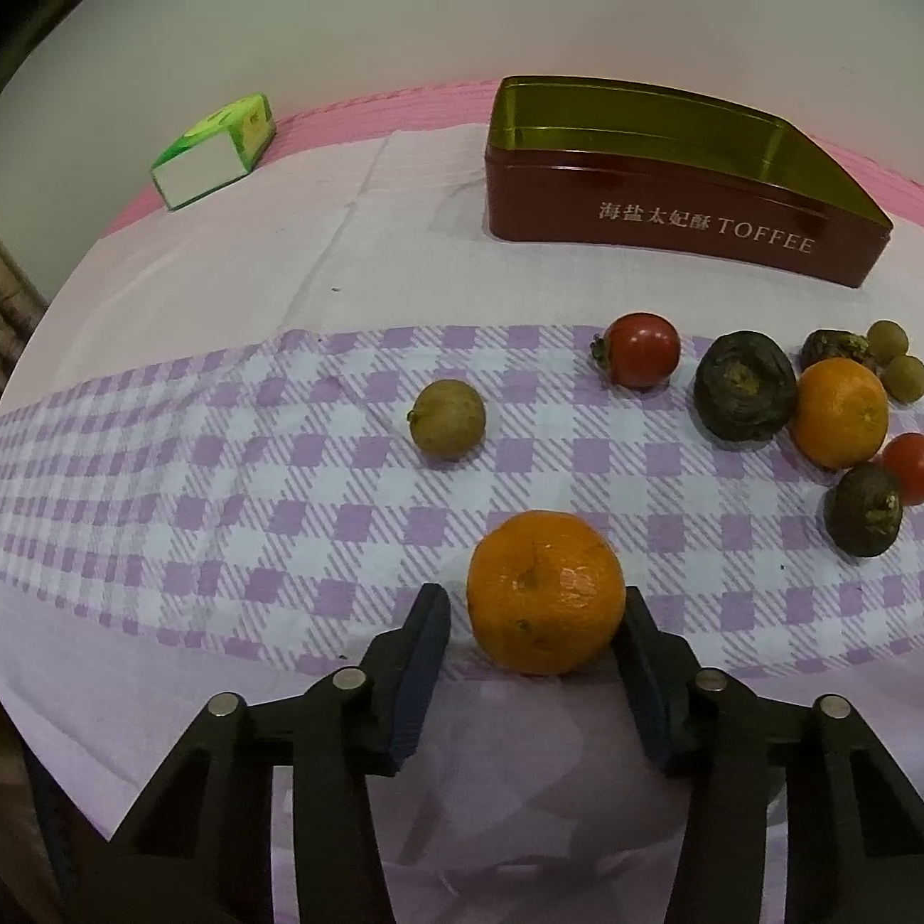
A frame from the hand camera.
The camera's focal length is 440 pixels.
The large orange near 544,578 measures 1.5 inches across.
